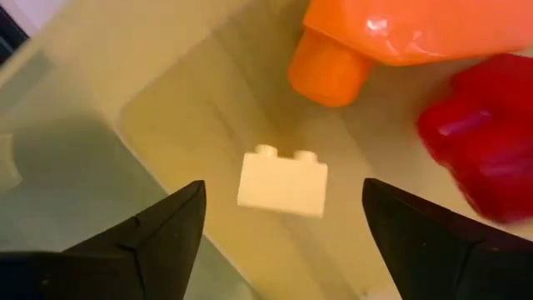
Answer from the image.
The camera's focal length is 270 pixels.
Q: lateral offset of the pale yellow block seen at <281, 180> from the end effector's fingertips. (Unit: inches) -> left by 0.2 inches
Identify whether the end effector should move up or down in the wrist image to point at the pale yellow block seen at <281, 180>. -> up
